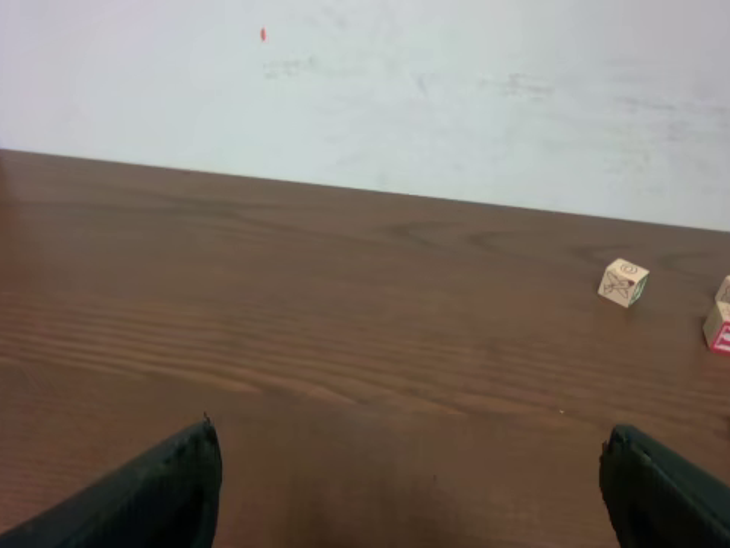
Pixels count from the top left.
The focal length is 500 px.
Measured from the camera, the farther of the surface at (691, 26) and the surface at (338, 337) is the surface at (691, 26).
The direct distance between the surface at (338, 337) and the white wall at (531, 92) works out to 35.3cm.
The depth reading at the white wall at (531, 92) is 52.7cm.
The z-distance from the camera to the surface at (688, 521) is 6.3cm.
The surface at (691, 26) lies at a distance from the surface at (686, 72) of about 4.4cm.
